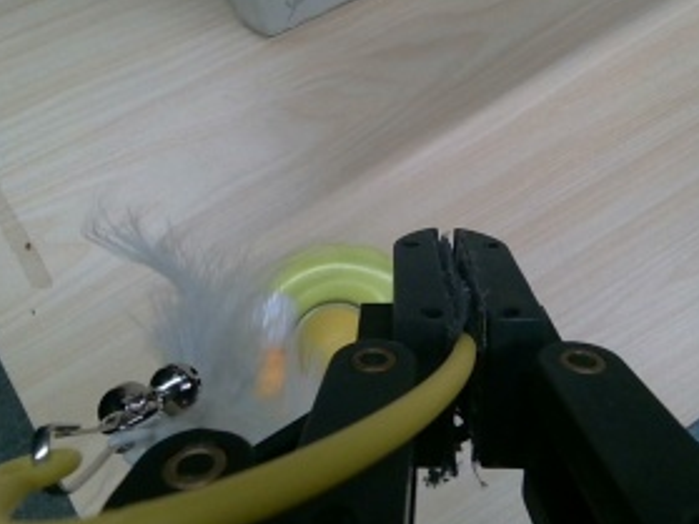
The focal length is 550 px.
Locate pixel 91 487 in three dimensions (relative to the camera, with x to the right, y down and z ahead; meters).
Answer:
(-0.120, 0.105, 0.268)

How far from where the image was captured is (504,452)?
82mm

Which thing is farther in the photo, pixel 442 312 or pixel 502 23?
pixel 502 23

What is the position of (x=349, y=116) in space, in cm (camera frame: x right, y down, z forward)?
(0.1, -7.9, 29.5)

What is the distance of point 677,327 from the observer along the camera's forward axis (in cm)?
28.0

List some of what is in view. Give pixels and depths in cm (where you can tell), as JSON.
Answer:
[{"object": "yellow bendy stalk", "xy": [244, 485], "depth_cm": 5.4}, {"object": "small metal bell", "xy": [149, 402]}, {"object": "grey feather", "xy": [174, 292], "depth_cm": 28.1}]

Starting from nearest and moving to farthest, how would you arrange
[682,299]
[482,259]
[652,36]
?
[482,259]
[682,299]
[652,36]

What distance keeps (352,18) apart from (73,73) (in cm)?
15.1

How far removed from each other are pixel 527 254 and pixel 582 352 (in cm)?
22.0

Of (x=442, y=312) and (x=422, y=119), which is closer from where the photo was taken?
(x=442, y=312)

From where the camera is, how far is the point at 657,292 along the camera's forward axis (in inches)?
11.11

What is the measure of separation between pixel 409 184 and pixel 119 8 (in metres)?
0.184

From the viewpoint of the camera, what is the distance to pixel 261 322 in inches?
10.85

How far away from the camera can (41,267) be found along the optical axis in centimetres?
28.3

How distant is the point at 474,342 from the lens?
87mm

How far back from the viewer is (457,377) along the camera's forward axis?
7.6 cm

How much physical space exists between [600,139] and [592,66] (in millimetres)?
44

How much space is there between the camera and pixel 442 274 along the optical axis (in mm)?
105
